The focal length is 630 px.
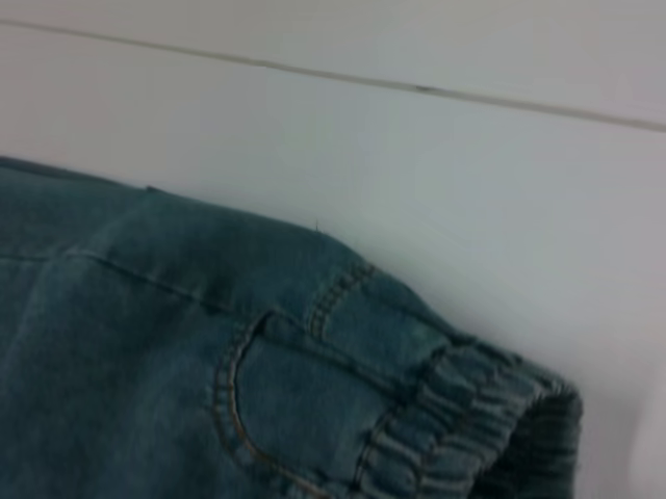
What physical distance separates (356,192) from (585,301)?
128 mm

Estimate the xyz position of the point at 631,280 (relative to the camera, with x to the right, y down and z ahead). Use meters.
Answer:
(0.128, 0.013, 0.280)

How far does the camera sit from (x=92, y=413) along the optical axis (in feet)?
0.977

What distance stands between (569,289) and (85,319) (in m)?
0.233

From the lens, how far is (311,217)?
0.338 metres

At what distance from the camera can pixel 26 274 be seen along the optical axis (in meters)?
0.349

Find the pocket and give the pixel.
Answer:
[303, 415]

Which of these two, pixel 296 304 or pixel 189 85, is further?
pixel 189 85

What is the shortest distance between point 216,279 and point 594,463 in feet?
0.613

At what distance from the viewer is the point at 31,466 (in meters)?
0.293

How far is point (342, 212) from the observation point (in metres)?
0.335

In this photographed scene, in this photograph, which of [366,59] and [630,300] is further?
[366,59]

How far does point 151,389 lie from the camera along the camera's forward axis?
0.966 feet

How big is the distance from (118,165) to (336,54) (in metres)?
0.153

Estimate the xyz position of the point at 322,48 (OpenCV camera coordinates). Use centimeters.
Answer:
(-1.1, -12.9, 40.1)

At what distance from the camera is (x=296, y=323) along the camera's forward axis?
290mm

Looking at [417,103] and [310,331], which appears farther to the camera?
[417,103]

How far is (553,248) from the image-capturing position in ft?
0.971
